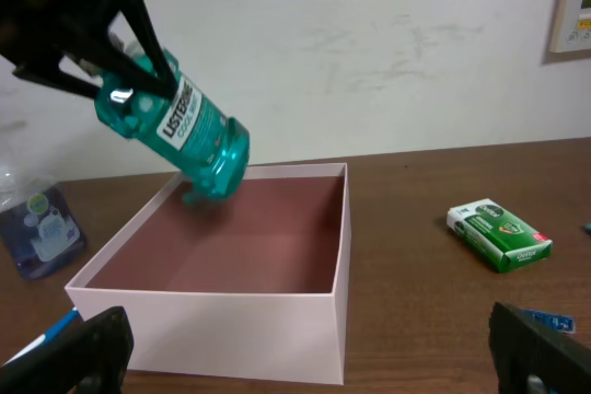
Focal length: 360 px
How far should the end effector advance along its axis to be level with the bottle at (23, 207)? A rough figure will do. About 28cm along the axis.
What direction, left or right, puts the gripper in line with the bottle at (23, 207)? Left, as far as I can tell.
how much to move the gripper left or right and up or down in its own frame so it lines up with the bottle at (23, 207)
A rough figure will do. Go 31cm left and 10cm down.
